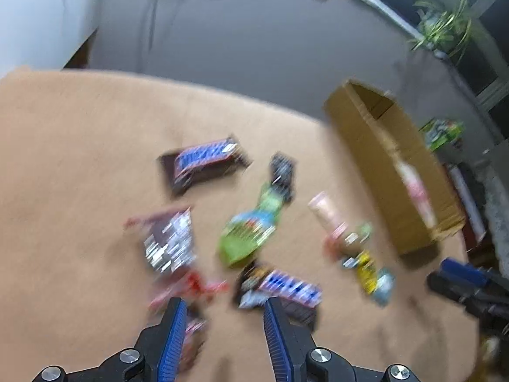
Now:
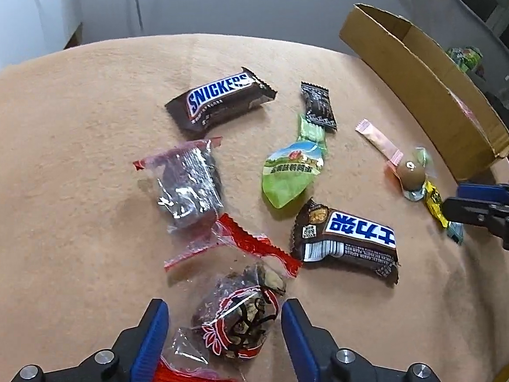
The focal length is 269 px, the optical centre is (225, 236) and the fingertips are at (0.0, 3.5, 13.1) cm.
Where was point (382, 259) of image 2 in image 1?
[302, 313]
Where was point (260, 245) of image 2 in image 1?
[211, 291]
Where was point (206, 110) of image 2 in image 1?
[191, 171]
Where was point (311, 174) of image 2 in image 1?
[261, 238]
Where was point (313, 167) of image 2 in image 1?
[264, 233]
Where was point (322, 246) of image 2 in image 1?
[256, 296]
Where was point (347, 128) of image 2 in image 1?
[302, 200]
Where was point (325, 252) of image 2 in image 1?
[257, 302]
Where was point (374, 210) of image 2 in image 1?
[308, 272]
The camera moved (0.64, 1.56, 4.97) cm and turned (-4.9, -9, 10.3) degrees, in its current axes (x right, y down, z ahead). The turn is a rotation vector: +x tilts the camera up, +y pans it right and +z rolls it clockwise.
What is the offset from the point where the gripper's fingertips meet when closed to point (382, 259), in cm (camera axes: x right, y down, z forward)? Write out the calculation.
Match in image 1: (302, 313)
Lens distortion: too large to triangulate
Depth ≈ 14.3 cm
Right of the camera ≈ 9.6 cm
Down from the camera ≈ 1.4 cm
Offset = (right, down, depth) − fingertips = (9.6, 1.4, 14.3) − (0.0, 3.5, 13.1) = (9.6, -2.1, 1.2) cm
If I closed now, would that point be between the fingertips? no
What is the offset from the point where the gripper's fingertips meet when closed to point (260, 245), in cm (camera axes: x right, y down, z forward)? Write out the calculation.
Match in image 1: (211, 291)
Lens distortion: small
Corrected for the turn = (211, 291) rotated by (4.9, 9, -10.3) degrees = (261, 266)
Disparity in y = 266 − 245 = 21 px
Pixels from centre = 266 − 236 = 30 px
Depth = (focal length × move down − pixels from centre × move ahead) ÷ disparity = (269 × 1.56 − 30 × 4.97) ÷ 21 = (419.64 − 149.1) ÷ 21 = 270.54 ÷ 21 = 12.9 cm
Right of the camera = (x − centre x) × depth ÷ focal length = (260 − 225) × 12.9 ÷ 269 = 1.7 cm
Down from the camera = (y − centre y) × depth ÷ focal length = (245 − 236) × 12.9 ÷ 269 = 0.4 cm
Offset = (right, down, depth) − fingertips = (1.7, 0.4, 12.9) − (0.0, 3.5, 13.1) = (1.7, -3.1, -0.2) cm
If I closed now, would that point be between the fingertips? no
